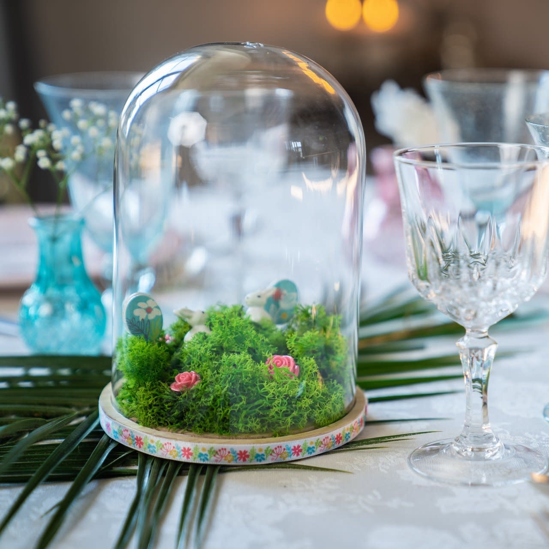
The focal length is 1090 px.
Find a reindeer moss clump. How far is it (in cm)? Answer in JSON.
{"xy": [238, 375], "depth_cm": 51.4}
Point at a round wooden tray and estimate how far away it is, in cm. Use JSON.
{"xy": [230, 444], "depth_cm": 50.0}
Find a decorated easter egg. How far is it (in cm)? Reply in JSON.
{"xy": [143, 316], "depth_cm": 54.2}
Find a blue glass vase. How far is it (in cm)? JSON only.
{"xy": [62, 294], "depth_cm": 65.3}
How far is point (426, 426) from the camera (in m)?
0.548
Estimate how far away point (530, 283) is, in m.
0.501
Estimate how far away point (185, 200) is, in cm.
65.7
